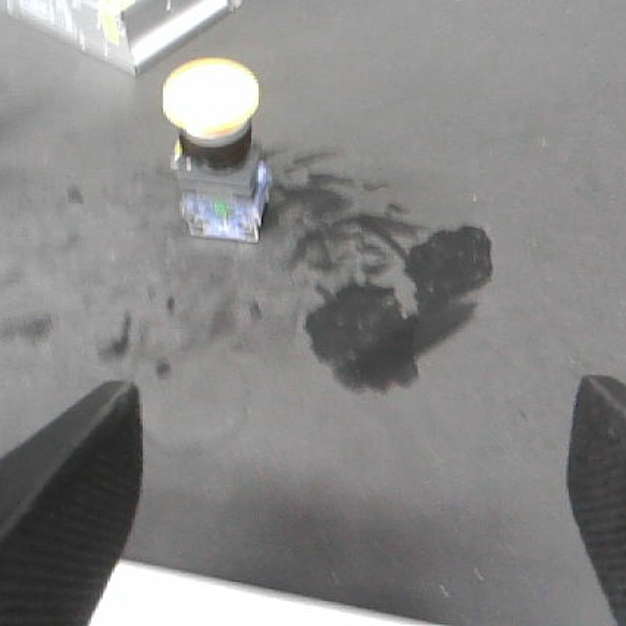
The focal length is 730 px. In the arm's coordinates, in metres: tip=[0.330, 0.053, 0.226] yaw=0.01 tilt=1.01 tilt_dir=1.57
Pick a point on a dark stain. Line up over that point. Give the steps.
Dark stain: pixel (30, 328)
Going straight down, the gripper lands at: (336, 612)
Offset right in the picture ≈ -0.132 m
Offset up in the picture ≈ 0.107 m
Picture right, in the arm's axes = (cos(yaw), sin(yaw)) = (cos(0.01), sin(0.01)) = (1.000, 0.010)
Picture up, in the arm's axes = (-sin(yaw), cos(yaw)) = (-0.010, 1.000)
Move = offset right × picture right + offset up × picture up = -0.132 × (1.000, 0.010) + 0.107 × (-0.010, 1.000) = (-0.133, 0.106) m
Target = tip + move = (0.330, 0.053) + (-0.133, 0.106) = (0.197, 0.159) m
Length of the move = √((-0.133)² + 0.106²) = 0.170 m
Lined up before the move (within 0.02 m)? 0.170 ≥ 0.02, so no
